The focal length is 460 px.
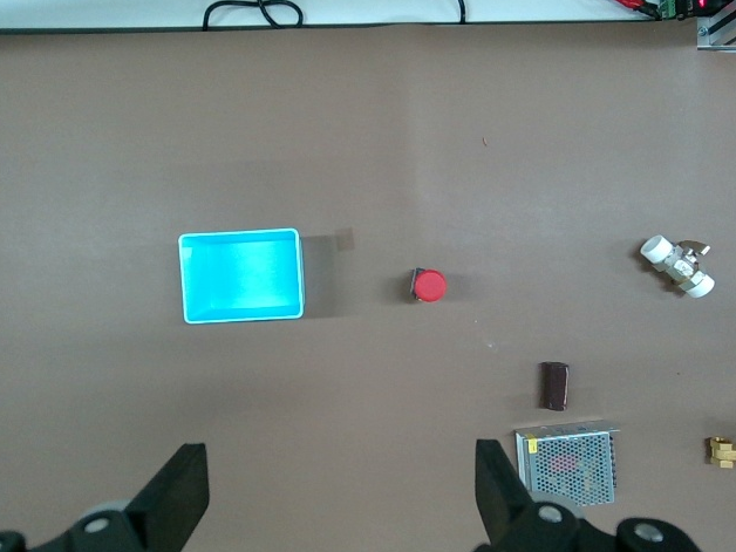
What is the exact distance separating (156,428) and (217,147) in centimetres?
39.3

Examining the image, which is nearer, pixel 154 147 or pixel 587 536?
pixel 587 536

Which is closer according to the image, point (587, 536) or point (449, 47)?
point (587, 536)

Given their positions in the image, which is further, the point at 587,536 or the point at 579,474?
the point at 579,474

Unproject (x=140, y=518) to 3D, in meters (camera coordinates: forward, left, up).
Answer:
(0.112, 0.057, -0.060)

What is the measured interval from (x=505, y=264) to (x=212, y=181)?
0.41 meters

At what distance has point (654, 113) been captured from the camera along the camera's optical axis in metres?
0.61

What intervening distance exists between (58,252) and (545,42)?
71.6 cm

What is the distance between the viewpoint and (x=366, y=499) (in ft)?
2.06

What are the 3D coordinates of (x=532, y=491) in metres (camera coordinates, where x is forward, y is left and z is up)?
(0.599, -0.221, -0.289)

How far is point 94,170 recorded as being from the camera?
2.002 ft

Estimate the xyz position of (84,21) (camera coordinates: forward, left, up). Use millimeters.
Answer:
(602, 373, 336)

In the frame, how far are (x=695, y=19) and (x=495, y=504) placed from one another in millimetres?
751

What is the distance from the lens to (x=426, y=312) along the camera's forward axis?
61.9 centimetres

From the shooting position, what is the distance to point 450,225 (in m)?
0.61

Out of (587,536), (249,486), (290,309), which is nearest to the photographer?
(587,536)

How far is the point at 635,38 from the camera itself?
1.990ft

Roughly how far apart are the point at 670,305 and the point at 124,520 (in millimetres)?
701

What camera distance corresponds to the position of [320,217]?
0.61 m

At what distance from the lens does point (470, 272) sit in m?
0.62

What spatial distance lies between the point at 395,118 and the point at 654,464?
1.974 feet

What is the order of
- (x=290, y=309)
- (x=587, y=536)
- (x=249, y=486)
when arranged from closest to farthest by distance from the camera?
(x=587, y=536) → (x=290, y=309) → (x=249, y=486)

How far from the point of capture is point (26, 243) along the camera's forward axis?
0.61 metres
